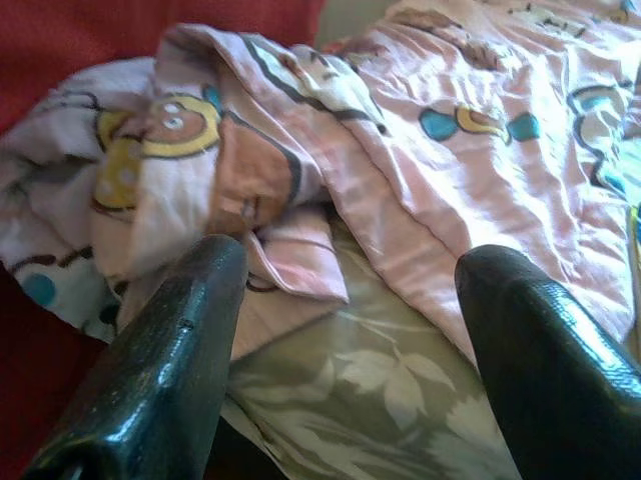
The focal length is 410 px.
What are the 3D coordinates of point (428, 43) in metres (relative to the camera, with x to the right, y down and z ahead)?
(0.193, -0.355, 0.737)

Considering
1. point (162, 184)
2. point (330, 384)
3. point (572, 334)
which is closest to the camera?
point (572, 334)

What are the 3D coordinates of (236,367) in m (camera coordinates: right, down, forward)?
(-0.073, 0.112, 0.347)

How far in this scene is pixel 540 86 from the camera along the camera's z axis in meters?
0.52

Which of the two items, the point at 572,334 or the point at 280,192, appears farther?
the point at 280,192

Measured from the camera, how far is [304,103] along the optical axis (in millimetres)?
350

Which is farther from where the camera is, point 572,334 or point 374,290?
point 374,290

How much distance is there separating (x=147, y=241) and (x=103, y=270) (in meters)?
0.05

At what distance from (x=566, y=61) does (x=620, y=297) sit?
38.7cm

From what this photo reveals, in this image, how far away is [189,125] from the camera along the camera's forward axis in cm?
30.3

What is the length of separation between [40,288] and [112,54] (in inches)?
9.52

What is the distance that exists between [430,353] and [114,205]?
255 millimetres

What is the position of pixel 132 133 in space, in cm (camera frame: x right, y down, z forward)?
(-14.7, -8.1, 31.4)

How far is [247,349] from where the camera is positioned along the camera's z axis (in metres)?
0.32

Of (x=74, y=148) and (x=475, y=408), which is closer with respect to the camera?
(x=475, y=408)

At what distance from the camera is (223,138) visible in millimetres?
308

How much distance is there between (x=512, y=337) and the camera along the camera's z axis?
0.07 metres

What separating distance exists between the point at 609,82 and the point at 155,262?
0.58 m

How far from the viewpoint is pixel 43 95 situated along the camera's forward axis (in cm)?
35.3

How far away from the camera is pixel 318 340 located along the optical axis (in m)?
0.32

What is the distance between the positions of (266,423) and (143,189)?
242 millimetres

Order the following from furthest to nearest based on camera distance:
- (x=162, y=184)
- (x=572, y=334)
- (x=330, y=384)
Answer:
1. (x=330, y=384)
2. (x=162, y=184)
3. (x=572, y=334)

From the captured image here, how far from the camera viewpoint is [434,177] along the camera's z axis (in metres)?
0.38
